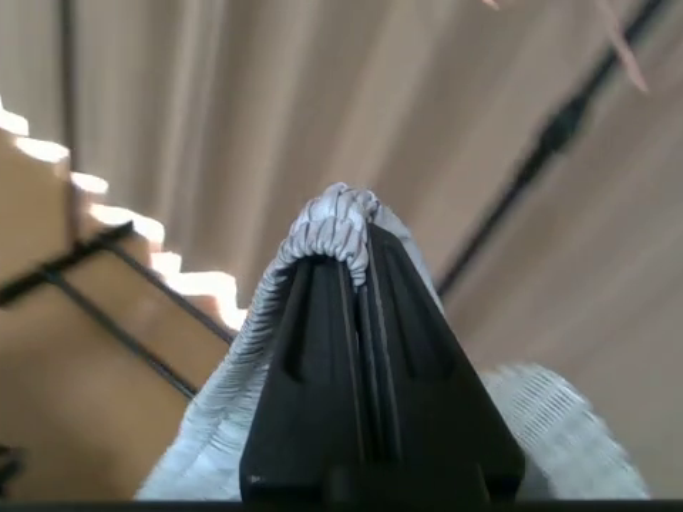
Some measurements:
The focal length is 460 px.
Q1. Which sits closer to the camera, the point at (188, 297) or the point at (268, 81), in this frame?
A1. The point at (268, 81)

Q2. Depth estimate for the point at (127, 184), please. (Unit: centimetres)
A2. 105.8 cm

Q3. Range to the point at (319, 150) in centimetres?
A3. 79.7 cm

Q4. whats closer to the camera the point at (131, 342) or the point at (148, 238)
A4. The point at (131, 342)

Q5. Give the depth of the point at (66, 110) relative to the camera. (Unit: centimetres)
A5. 99.8 cm

